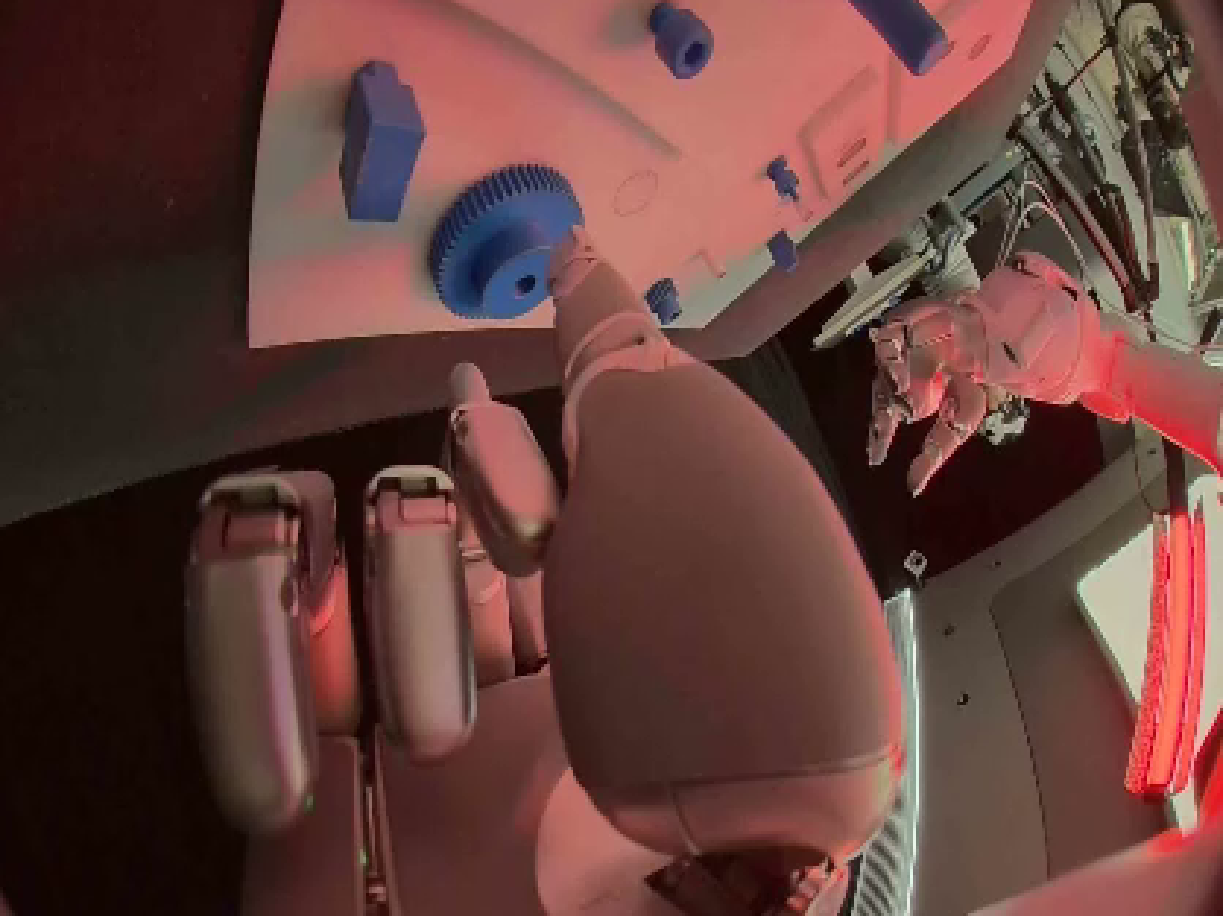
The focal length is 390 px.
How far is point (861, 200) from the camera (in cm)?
29.9
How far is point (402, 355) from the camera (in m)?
0.18
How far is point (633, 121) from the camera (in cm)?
12.3
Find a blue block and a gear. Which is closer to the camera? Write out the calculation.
Blue block: at (378, 139), depth ≈ 6.3 cm
Gear: at (501, 232), depth ≈ 12.4 cm
Comparison: 6.3 < 12.4
Closer: blue block
